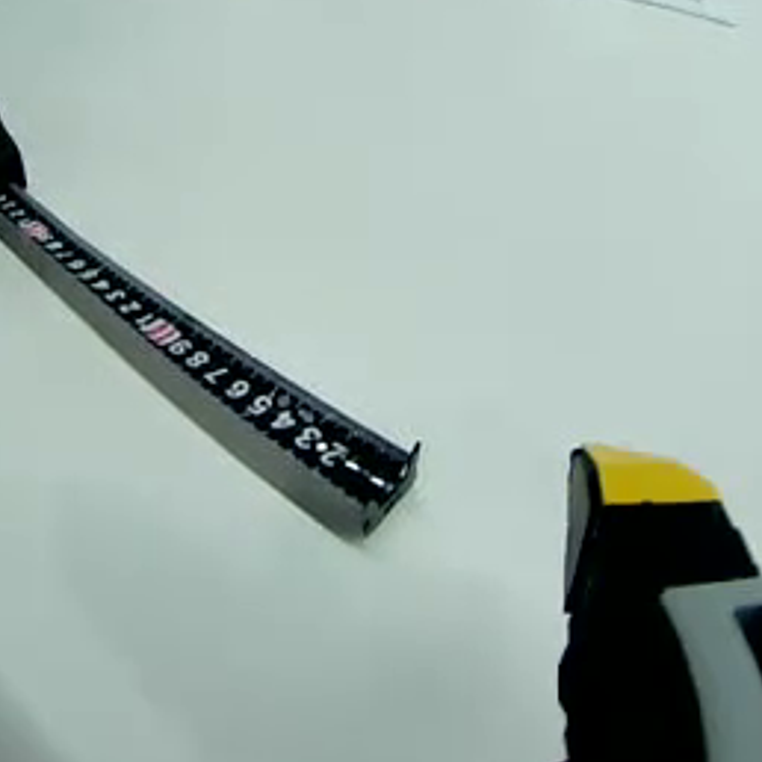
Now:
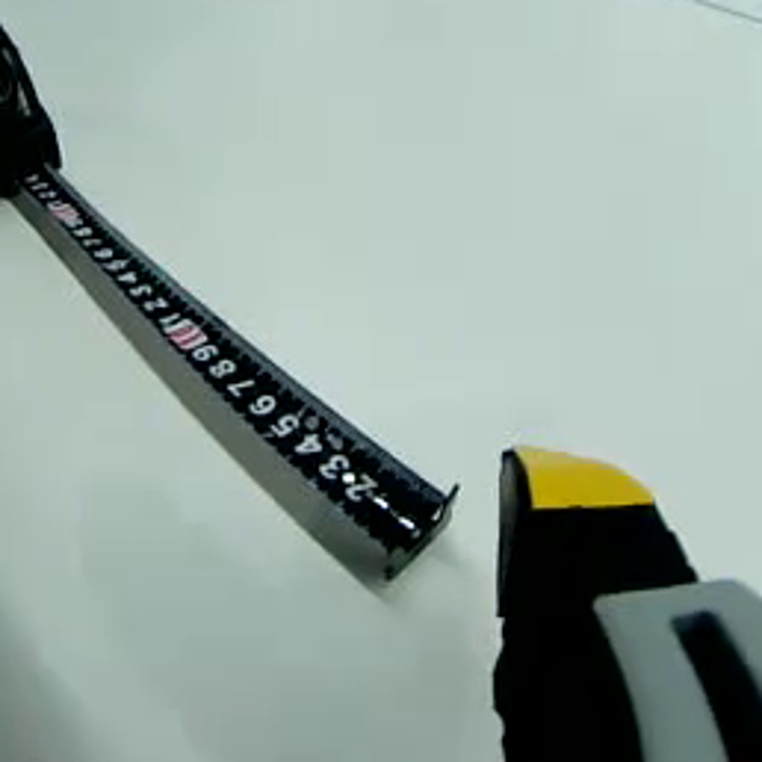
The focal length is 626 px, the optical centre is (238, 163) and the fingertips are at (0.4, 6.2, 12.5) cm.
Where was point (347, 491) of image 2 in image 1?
[321, 458]
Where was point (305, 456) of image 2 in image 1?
[281, 430]
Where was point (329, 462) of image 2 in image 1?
[302, 434]
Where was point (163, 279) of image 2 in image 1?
[134, 284]
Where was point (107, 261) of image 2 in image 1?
[80, 271]
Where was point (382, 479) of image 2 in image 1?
[351, 445]
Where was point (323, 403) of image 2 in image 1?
[292, 382]
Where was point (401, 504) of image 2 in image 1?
[371, 465]
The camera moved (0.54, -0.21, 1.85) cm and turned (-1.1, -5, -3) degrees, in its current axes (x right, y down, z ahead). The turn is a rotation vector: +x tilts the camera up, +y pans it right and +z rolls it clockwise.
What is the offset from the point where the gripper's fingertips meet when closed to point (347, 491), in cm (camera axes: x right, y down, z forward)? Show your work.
Same point in image 1: (321, 458)
Lens distortion: too large to triangulate
Depth: about 14.4 cm
Right of the camera: about 2.8 cm
Down from the camera: about 8.5 cm
From the fingertips = (right, down, depth) - fingertips = (2.8, 8.5, 14.4) - (0.4, 6.2, 12.5) = (2.4, 2.3, 1.9) cm
If I closed now, would that point be between the fingertips? no
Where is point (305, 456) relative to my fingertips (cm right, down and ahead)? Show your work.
Same point in image 1: (281, 430)
Lens distortion: too large to triangulate
Depth: about 15.7 cm
Right of the camera: about 1.8 cm
Down from the camera: about 8.0 cm
From the fingertips = (right, down, depth) - fingertips = (1.8, 8.0, 15.7) - (0.4, 6.2, 12.5) = (1.4, 1.8, 3.2) cm
If I closed now, would that point be between the fingertips? no
